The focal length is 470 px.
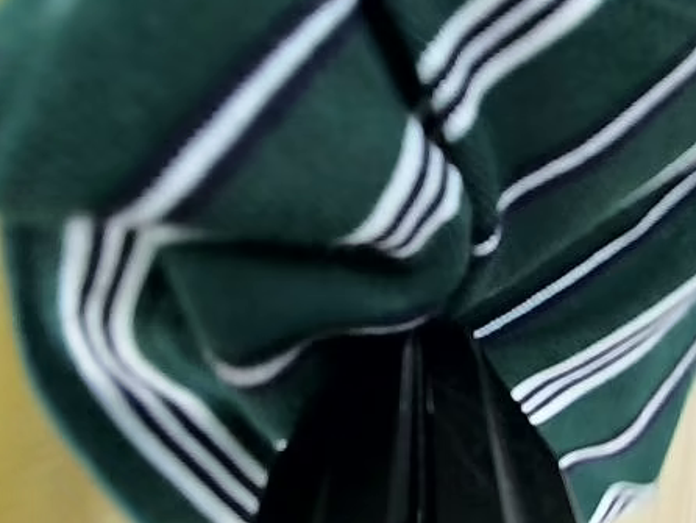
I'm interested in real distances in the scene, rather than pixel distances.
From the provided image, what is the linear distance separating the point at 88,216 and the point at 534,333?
89mm

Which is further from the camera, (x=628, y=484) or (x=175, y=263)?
(x=628, y=484)

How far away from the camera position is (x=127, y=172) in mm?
73

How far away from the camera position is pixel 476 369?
0.067 meters

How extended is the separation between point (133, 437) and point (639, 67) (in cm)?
11.6

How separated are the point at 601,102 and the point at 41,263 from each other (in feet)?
0.326

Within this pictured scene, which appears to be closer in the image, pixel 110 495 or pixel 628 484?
pixel 110 495

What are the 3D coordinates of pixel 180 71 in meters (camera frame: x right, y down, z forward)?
(-0.024, -0.028, 0.072)

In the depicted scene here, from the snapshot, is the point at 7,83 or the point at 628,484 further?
the point at 628,484

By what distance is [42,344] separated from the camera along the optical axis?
3.35 inches

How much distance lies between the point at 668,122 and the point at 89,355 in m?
0.118

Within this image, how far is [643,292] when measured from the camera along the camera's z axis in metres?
0.111

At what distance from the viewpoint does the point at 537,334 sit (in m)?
0.103

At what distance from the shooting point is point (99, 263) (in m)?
0.078

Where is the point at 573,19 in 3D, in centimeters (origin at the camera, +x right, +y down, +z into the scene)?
(3.8, -4.1, 8.1)

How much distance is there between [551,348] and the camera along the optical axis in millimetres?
106

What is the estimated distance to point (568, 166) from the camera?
0.288 feet

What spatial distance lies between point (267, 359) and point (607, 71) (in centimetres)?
7.8

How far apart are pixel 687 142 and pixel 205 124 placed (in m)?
0.097

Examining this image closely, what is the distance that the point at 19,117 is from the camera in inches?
2.81

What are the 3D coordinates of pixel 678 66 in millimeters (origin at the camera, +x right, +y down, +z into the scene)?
(63, -37, 90)
